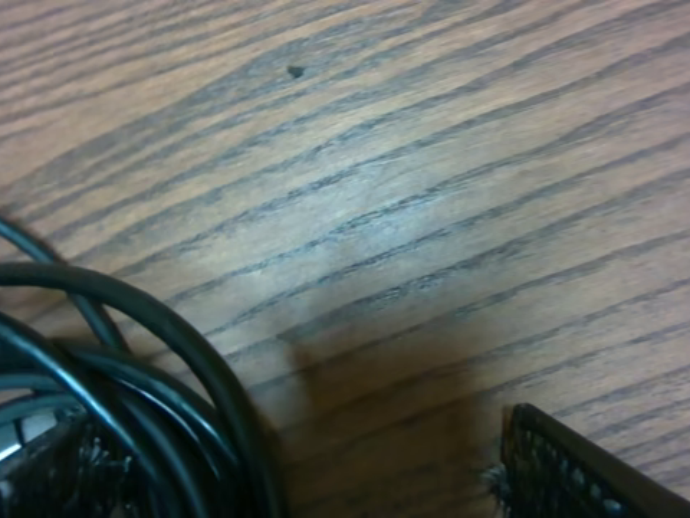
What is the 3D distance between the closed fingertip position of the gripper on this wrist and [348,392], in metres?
0.011

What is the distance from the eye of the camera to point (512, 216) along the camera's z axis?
4.20 inches

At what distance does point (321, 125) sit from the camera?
111 mm

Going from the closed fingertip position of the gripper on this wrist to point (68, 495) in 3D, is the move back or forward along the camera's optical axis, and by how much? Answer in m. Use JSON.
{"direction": "back", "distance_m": 0.028}

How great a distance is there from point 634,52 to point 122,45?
0.125m

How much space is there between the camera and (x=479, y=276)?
0.345 feet

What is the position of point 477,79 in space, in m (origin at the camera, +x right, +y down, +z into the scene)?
(0.031, -0.042, 0.111)

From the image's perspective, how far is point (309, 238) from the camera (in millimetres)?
108

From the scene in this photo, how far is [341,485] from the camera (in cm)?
10.0

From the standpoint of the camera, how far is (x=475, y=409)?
3.98 inches

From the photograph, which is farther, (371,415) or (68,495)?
(371,415)

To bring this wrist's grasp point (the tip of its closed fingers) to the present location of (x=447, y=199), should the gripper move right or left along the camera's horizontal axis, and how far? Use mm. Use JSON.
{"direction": "right", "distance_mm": 28}

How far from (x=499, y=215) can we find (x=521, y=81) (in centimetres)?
3.3

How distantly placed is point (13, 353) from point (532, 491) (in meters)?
0.109

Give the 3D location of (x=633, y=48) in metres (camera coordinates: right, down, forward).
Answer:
(0.068, -0.049, 0.111)

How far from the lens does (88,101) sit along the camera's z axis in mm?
114

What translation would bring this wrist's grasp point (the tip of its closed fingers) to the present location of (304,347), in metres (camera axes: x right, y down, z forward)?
(-0.005, -0.015, 0.009)

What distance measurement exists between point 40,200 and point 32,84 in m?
0.032

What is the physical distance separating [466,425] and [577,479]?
0.031m

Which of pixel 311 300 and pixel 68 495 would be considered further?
pixel 311 300

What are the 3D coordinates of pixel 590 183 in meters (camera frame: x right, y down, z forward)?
(0.055, -0.017, 0.107)

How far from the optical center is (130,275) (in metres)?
0.108

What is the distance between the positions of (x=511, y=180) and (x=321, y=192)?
0.043 metres

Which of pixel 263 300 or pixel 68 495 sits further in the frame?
pixel 263 300

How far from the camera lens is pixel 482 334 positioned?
0.103m
